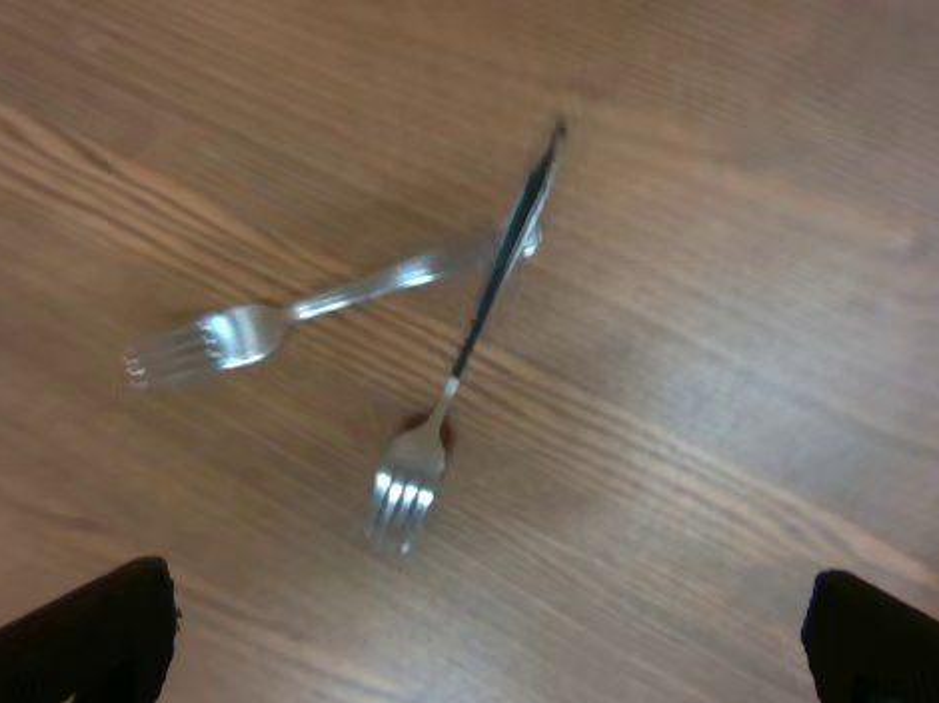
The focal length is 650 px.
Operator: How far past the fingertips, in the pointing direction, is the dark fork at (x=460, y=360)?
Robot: About 19.2cm, forward only.
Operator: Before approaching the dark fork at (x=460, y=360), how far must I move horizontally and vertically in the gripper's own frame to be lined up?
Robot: The sideways and vertical offset from the gripper's axis to the dark fork at (x=460, y=360) is 1.5cm to the left and 5.6cm down.
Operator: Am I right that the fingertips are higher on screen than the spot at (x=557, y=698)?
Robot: Yes.
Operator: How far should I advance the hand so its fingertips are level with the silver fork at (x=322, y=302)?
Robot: 20.9cm in the pointing direction.
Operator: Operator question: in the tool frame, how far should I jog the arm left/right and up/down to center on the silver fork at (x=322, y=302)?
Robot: To center the silver fork at (x=322, y=302) on the tool axis, the gripper moves 7.9cm to the left and 3.5cm down.
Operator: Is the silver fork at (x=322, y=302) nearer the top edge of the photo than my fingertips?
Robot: Yes.
